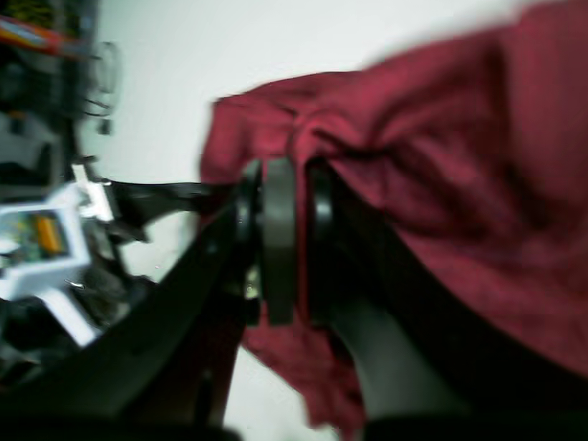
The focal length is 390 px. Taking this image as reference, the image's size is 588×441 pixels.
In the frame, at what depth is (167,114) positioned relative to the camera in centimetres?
39.9

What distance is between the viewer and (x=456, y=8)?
0.190 metres

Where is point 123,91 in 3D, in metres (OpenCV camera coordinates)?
(-0.212, -0.160, 0.481)

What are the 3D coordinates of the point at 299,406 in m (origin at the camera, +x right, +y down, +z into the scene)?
(0.004, 0.117, 0.253)

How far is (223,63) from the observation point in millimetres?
332

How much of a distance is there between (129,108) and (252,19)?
0.233 m

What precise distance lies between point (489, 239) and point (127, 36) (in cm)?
49.8

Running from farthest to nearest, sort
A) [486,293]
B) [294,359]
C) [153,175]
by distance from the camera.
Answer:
[153,175] > [294,359] > [486,293]

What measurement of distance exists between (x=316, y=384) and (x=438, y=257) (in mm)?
122

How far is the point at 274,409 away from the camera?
0.270 meters

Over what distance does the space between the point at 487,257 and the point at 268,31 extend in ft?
0.746

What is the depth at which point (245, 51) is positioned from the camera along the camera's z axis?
309 millimetres

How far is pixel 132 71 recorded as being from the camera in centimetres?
46.7

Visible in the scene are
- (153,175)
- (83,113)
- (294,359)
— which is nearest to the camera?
(294,359)

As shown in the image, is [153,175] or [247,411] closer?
[247,411]

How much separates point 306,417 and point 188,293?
0.686ft

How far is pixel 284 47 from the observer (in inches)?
10.92

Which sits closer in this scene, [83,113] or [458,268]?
[458,268]

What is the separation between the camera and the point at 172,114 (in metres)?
0.391

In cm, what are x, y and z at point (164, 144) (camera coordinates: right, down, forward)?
(-13.4, -7.9, 40.2)

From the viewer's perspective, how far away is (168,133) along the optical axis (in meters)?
0.395

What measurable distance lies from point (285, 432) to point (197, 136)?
9.83 inches

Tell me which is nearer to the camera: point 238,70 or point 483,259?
point 483,259
